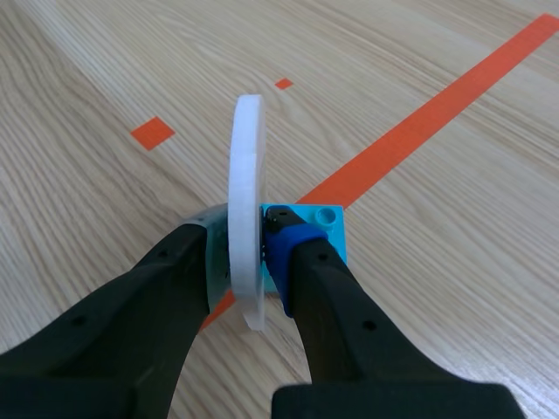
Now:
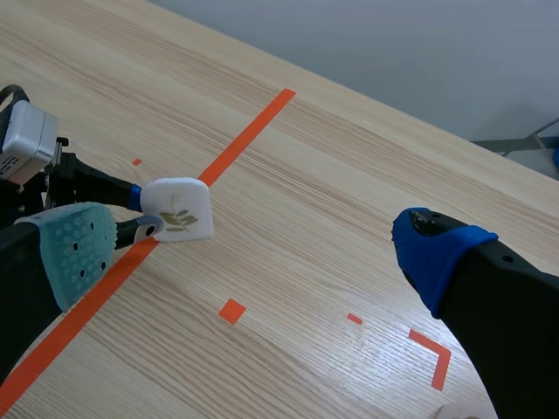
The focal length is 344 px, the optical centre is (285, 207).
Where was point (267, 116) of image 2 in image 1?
[517, 51]
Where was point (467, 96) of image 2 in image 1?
out of view
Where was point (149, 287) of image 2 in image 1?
[277, 338]
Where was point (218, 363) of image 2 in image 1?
out of view
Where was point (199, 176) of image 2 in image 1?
[393, 128]
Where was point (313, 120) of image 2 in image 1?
out of view
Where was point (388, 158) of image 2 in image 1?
out of view
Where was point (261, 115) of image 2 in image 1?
[505, 48]
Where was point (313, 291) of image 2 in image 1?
out of view
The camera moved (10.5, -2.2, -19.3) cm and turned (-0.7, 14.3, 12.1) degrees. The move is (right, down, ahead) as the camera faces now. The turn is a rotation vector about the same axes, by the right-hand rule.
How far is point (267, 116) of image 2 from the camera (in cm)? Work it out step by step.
Match in image 1: (517, 51)
Lens distortion: small
Corrected for the turn = (517, 51) rotated by (0.7, -14.3, -12.1) degrees = (377, 31)
Shift in x = 377 − 267 = 110 px
Pixels from centre = 377 − 285 = 92 px
Depth = (focal length × move right − pixels from centre × move ahead) / shift = (344 × 10.5 − 92 × (-19.3)) / 110 = (3612 − (-1775.6)) / 110 = 5387.6 / 110 = 49.0 cm
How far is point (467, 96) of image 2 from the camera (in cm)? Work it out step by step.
Match in image 1: out of view, so can't triangulate
Depth by eye ≈ 126.3 cm
